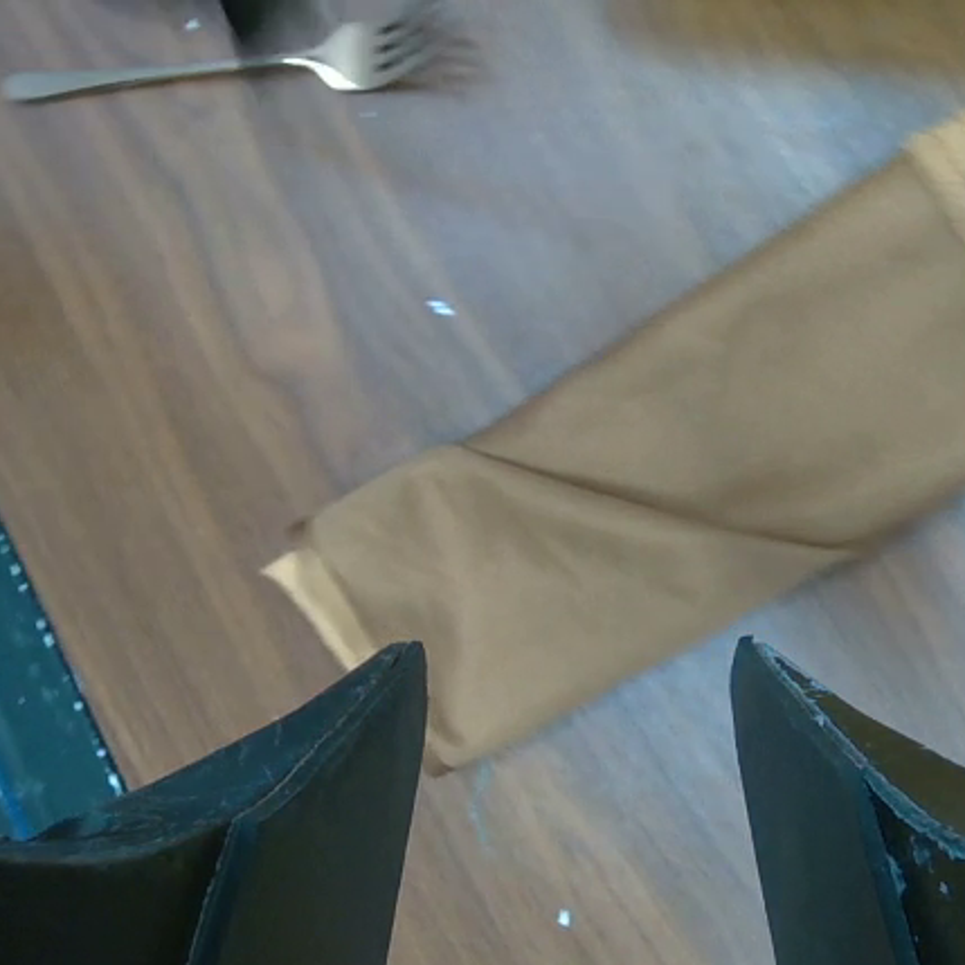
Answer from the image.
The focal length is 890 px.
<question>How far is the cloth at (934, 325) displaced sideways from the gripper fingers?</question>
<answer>4 in right</answer>
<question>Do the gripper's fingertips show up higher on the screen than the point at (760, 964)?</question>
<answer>yes</answer>
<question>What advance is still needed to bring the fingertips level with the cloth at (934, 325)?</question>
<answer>about 4 in</answer>
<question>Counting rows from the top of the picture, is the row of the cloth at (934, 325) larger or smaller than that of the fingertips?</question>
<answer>smaller</answer>
